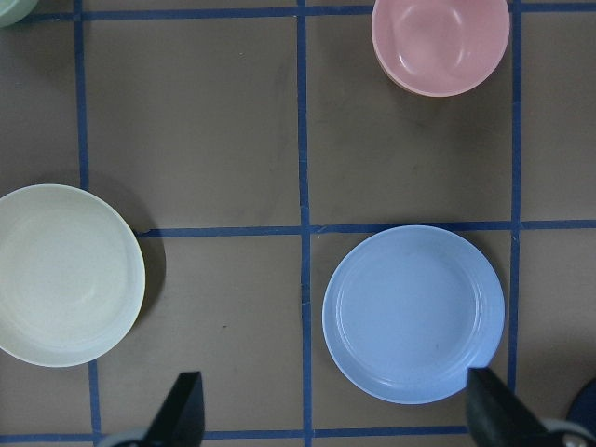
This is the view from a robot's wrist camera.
**How far the fingers are from the light blue plate near column 414, row 303 in cm?**
35.3 centimeters.

**Measure the gap from the fingertips to the pink plate near column 438, row 47. Give it in cm.**
42.2 centimeters.

